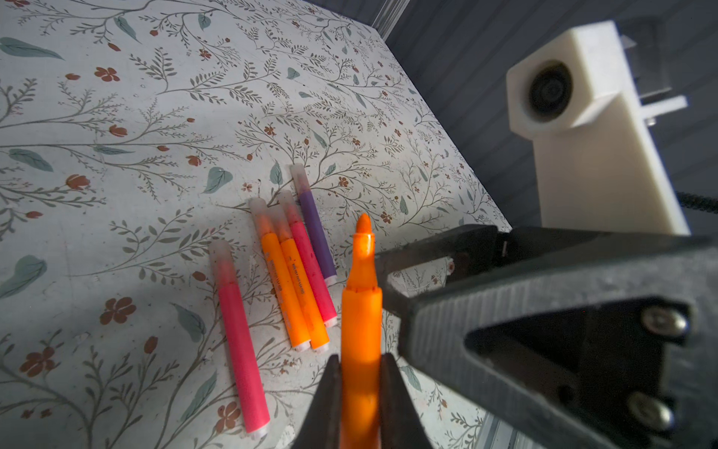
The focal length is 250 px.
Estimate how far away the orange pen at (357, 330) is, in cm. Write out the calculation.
True size: about 1.4 cm
Edges: (341, 330), (381, 332)
Apparent size = sqrt((381 - 341)^2 + (332 - 330)^2) = 40 px
Depth = focal length * true size / apparent size = 250 * 1.4 / 40 = 8.8 cm
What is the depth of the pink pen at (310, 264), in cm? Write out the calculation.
True size: about 13.4 cm
Edges: (283, 191), (333, 326)
Apparent size = sqrt((333 - 283)^2 + (326 - 191)^2) = 144 px
Depth = focal length * true size / apparent size = 250 * 13.4 / 144 = 23.3 cm
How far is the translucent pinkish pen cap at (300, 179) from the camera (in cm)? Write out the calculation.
True size: about 3.6 cm
Edges: (295, 163), (304, 192)
Apparent size = sqrt((304 - 295)^2 + (192 - 163)^2) = 30 px
Depth = focal length * true size / apparent size = 250 * 3.6 / 30 = 30.0 cm
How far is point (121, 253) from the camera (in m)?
0.175
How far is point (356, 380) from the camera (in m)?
0.084
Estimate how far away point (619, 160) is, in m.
0.089
